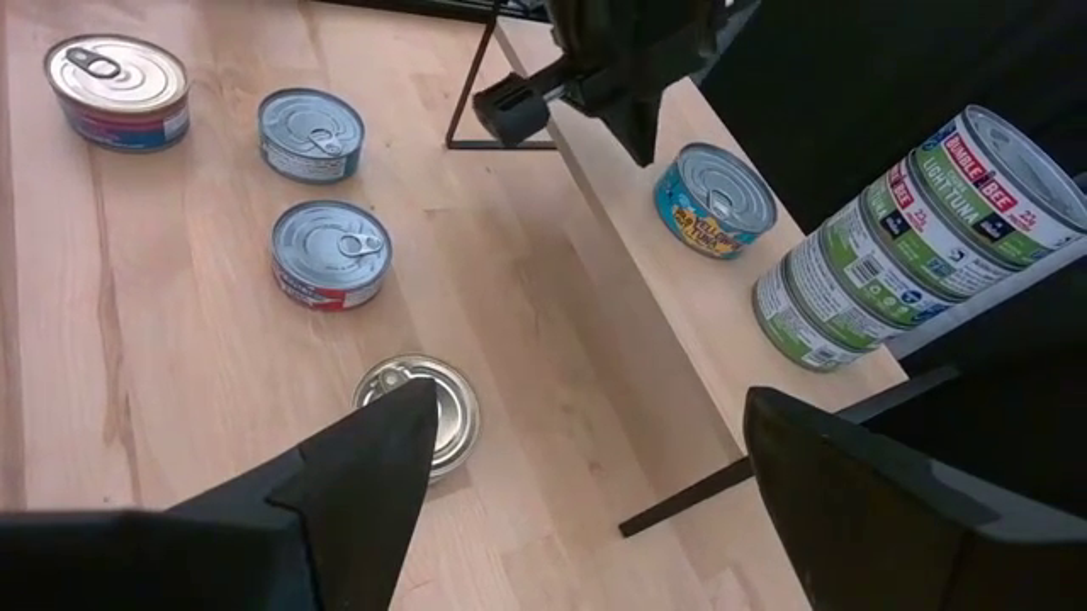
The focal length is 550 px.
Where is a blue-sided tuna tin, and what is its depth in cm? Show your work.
Location: (311, 128)
Edges: (260, 135), (362, 135)
Span in the image = 362 - 260 = 102 px
Physical span: about 8.1 cm
Distance = focal length * physical span / span in the image = 550 * 8.1 / 102 = 43.7 cm
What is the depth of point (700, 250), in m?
0.39
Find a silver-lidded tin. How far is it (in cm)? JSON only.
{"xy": [459, 430], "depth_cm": 36.2}
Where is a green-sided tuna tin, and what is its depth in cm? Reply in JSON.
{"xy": [1009, 196], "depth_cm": 25.1}
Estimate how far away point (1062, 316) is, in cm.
93.6
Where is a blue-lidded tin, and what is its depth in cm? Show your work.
Location: (710, 194)
Edges: (675, 163), (753, 241)
Span in the image = sqrt((753 - 675)^2 + (241 - 163)^2) = 110 px
Physical span: about 7.7 cm
Distance = focal length * physical span / span in the image = 550 * 7.7 / 110 = 38.5 cm
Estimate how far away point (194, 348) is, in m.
0.36
